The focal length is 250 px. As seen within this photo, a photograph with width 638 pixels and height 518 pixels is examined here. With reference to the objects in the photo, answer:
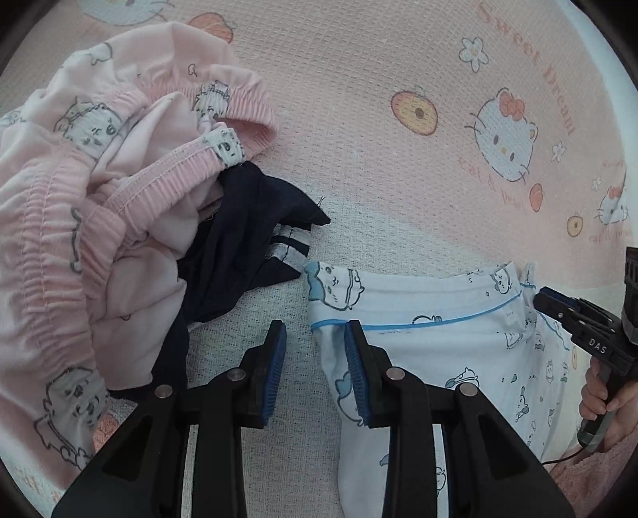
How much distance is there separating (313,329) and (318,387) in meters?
0.033

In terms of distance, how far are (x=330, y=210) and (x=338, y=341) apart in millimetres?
85

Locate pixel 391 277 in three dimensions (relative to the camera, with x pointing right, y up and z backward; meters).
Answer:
(0.054, -0.006, -0.167)

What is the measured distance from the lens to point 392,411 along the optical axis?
6.5 centimetres

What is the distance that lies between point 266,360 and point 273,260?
0.057m

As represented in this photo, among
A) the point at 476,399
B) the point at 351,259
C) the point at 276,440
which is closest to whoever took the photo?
the point at 476,399

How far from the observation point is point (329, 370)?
0.125 meters

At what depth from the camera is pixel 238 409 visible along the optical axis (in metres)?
0.061

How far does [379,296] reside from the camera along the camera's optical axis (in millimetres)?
159

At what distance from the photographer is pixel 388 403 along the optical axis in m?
0.068

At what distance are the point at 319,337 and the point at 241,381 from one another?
0.228 ft

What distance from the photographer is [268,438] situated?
0.107 meters

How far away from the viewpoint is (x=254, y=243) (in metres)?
0.115

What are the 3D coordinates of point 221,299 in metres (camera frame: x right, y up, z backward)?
(-0.044, -0.015, -0.110)

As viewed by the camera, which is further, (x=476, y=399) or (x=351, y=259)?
(x=351, y=259)

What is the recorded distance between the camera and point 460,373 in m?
0.165

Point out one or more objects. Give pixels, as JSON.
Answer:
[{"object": "dark navy garment", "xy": [239, 238]}]

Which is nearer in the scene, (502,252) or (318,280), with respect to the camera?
(318,280)
